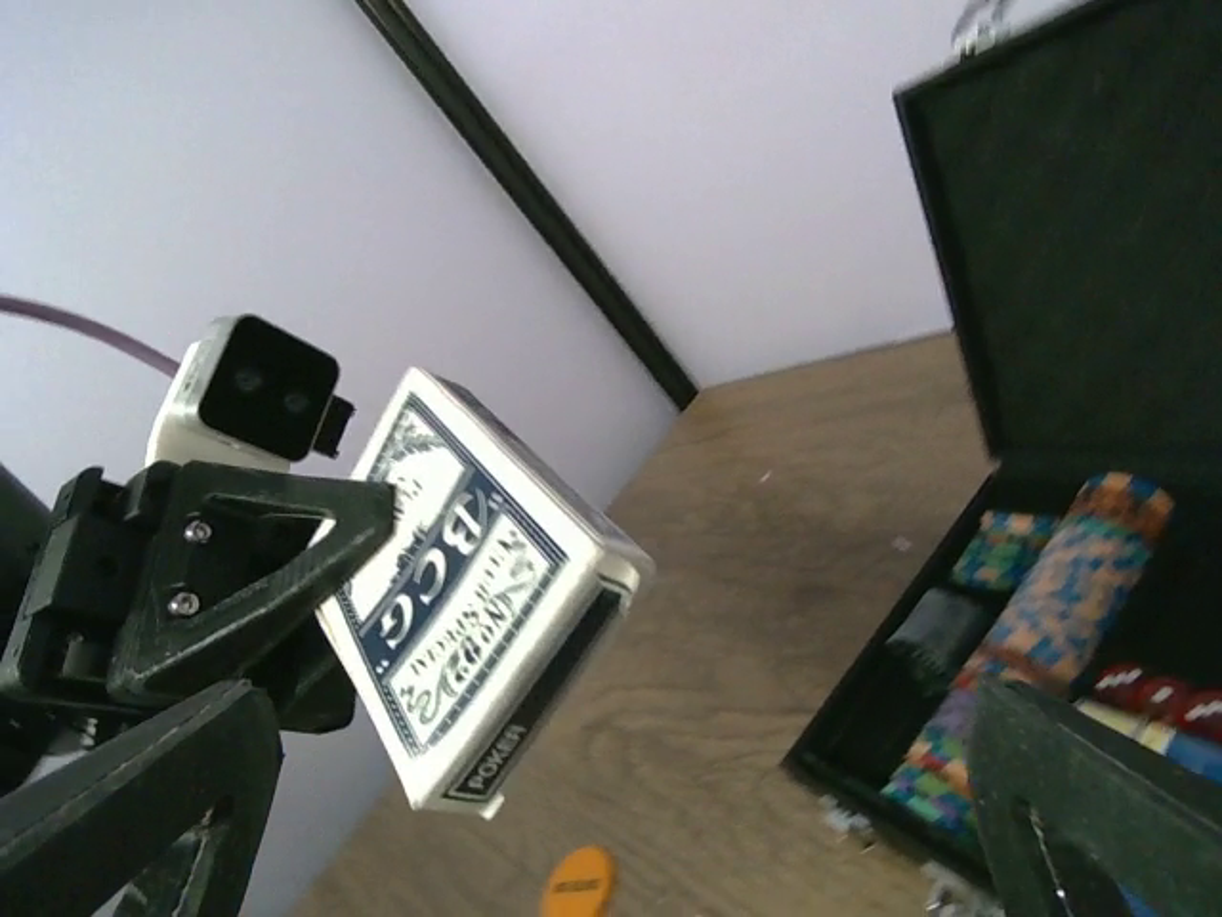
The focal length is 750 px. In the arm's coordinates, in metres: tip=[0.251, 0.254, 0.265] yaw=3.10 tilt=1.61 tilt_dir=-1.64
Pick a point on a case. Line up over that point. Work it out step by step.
Case: at (1066, 144)
Spot straight below the gripper: below the image
Offset right in the image ~ 0.200 m
Offset up in the image ~ 0.277 m
Image right, in the arm's axes = (cos(yaw), sin(yaw)) = (cos(3.10), sin(3.10)) = (-0.999, 0.042)
Image up, in the arm's axes = (-sin(yaw), cos(yaw)) = (-0.042, -0.999)
Move = offset right * image right + offset up * image up = 0.200 * (-0.999, 0.042) + 0.277 * (-0.042, -0.999) = (-0.211, -0.268) m
Target = tip + move = (0.251, 0.254) + (-0.211, -0.268) = (0.040, -0.014) m
Length of the move = sqrt((-0.211)**2 + (-0.268)**2) = 0.341 m
Lined up before moving (within 0.02 m)? 0.341 >= 0.02, so no
